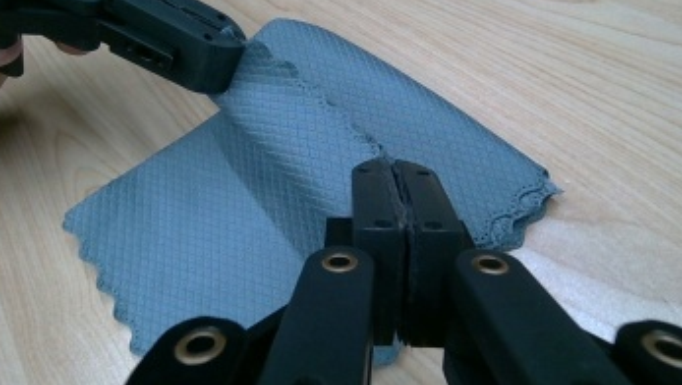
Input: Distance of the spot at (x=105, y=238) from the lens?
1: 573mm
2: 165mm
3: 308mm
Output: 2
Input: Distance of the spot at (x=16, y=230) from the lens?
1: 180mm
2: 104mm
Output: 1
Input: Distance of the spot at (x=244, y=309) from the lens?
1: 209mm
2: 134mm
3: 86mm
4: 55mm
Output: 2
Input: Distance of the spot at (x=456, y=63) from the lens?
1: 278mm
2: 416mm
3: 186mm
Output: 3
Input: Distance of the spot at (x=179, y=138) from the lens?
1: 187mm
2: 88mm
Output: 1
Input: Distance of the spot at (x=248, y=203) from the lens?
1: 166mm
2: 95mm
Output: 1
